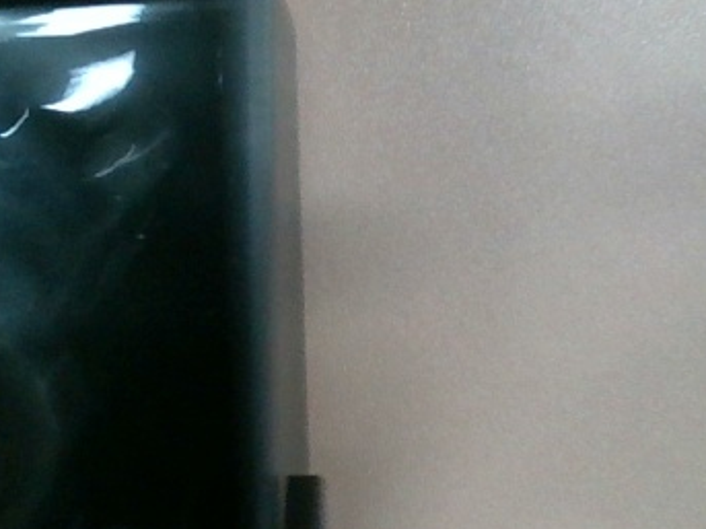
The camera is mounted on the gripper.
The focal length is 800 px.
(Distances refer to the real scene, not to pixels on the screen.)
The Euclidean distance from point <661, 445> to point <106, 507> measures 15.0 centimetres.
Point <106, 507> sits 20.5 centimetres from the camera.
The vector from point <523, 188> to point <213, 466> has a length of 10.8 centimetres.
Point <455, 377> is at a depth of 22.3 centimetres.
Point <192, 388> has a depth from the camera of 20.1 centimetres.
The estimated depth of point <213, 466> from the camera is 20.5 centimetres.
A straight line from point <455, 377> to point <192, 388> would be 7.2 centimetres long.
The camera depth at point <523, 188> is 21.2 centimetres.
